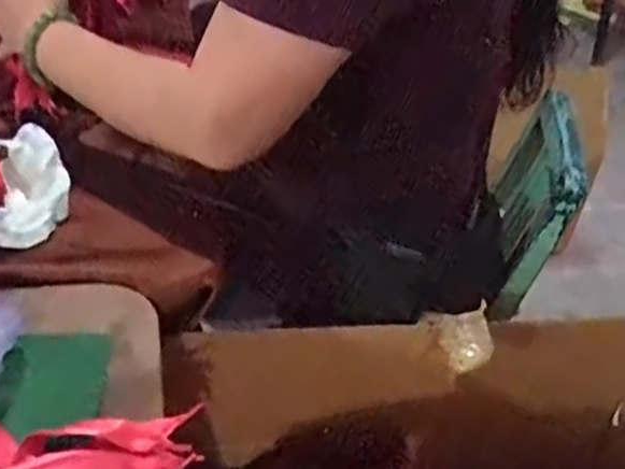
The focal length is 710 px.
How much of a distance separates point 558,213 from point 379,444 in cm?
31.4

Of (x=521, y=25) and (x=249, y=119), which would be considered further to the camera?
(x=521, y=25)

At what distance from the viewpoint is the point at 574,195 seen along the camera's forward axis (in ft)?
2.443

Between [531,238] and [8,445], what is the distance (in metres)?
0.570

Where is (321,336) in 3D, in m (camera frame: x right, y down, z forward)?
(0.009, 0.100, 0.696)

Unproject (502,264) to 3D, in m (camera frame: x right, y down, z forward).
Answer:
(0.220, 0.034, 0.815)

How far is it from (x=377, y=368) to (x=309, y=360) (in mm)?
70

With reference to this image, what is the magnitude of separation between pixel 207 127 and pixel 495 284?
41.0 cm

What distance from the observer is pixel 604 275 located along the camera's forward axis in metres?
1.466

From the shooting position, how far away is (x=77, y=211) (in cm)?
60.9

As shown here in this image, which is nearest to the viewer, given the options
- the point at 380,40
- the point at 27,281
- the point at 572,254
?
the point at 27,281

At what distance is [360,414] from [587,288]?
91.6 centimetres

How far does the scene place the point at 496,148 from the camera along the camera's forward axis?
0.922 metres

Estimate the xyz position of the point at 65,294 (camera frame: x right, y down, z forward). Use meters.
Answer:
(-0.187, 0.045, 0.538)

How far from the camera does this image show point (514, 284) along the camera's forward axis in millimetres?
824

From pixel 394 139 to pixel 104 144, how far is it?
298mm

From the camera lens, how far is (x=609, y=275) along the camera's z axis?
146.5cm

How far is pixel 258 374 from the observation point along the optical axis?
71.0 cm

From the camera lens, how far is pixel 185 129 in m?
0.611

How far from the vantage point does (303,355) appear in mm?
709

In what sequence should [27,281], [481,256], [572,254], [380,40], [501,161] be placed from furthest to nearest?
[572,254] → [501,161] → [481,256] → [380,40] → [27,281]

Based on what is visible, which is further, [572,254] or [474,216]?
[572,254]

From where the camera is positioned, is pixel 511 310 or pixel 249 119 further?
pixel 511 310
